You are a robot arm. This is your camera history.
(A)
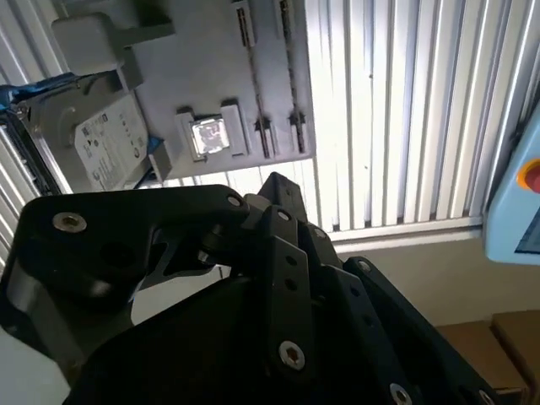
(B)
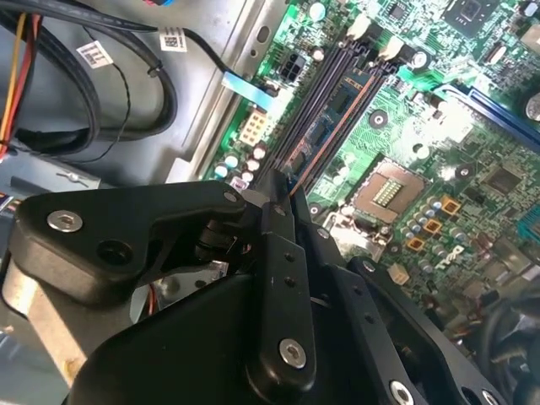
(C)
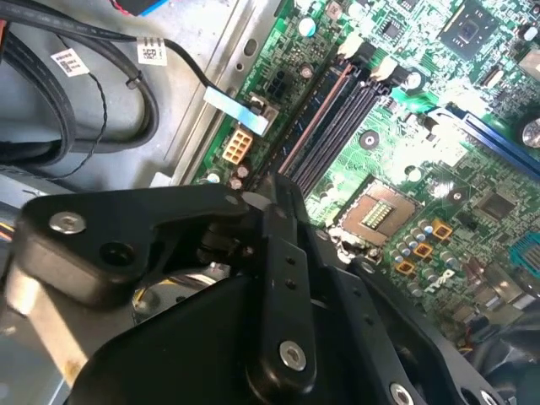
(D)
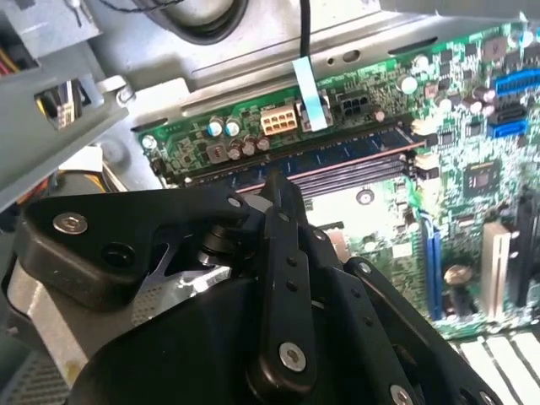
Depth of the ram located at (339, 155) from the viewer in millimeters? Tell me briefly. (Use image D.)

Close to 173 millimeters.

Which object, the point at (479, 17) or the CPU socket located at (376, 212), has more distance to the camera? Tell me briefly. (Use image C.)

Probably the CPU socket located at (376, 212).

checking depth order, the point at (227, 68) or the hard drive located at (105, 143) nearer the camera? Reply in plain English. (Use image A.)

The hard drive located at (105, 143), by the look of it.

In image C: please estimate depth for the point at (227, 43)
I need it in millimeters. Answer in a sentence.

It's 184 millimeters away.

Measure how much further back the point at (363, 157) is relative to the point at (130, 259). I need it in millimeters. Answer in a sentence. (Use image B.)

I'd say 152 millimeters.

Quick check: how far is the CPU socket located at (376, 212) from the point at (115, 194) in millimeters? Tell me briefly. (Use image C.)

~179 millimeters

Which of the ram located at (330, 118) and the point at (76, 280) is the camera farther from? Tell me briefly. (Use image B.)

The ram located at (330, 118), by depth.

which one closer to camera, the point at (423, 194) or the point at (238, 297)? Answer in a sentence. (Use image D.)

That's the point at (238, 297).

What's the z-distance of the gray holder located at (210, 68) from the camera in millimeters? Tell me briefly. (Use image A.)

316 millimeters from the camera.

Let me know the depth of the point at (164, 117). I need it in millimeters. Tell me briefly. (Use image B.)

214 millimeters.

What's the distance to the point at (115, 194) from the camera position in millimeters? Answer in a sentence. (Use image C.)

The depth is 84 millimeters.

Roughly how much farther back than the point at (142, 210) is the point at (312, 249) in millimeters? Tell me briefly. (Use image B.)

Approximately 29 millimeters.

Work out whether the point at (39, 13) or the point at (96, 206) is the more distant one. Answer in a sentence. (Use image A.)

The point at (39, 13) is farther.

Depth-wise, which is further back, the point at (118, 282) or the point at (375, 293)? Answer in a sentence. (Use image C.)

It would be the point at (375, 293).

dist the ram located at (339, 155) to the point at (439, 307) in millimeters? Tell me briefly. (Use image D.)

166 millimeters

